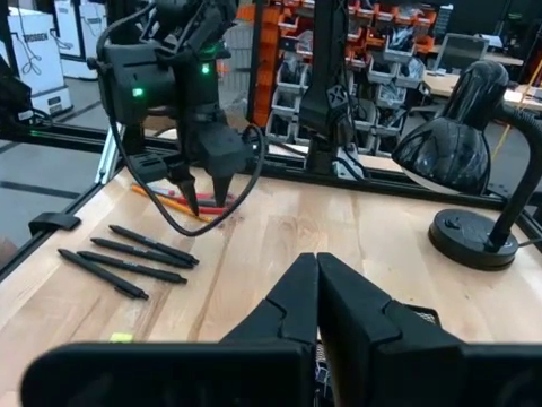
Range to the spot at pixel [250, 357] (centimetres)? The range from the camera to the spot at pixel [250, 357] is 3.5 centimetres.
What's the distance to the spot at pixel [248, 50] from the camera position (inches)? The distance between the lens and the spot at pixel [248, 50] is 99.8 inches.
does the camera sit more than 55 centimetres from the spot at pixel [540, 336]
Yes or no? No.
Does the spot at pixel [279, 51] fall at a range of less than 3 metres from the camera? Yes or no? Yes.
